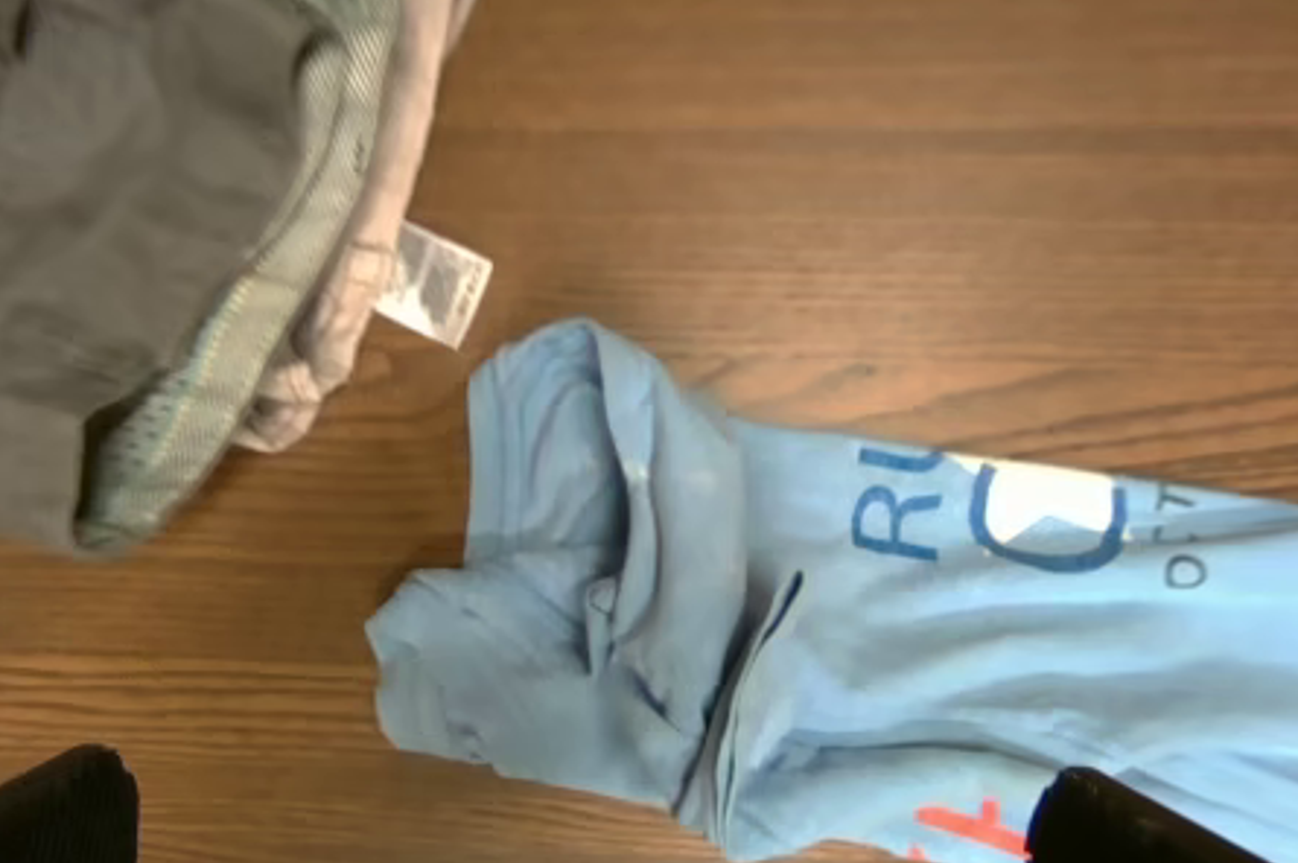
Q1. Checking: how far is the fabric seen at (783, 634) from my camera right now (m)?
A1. Roughly 0.29 metres.

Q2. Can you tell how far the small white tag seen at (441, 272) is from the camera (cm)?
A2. Roughly 36 centimetres.

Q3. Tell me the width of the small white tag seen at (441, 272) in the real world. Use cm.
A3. Roughly 3 centimetres.

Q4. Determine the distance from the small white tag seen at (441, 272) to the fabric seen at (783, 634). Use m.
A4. Roughly 0.19 metres.

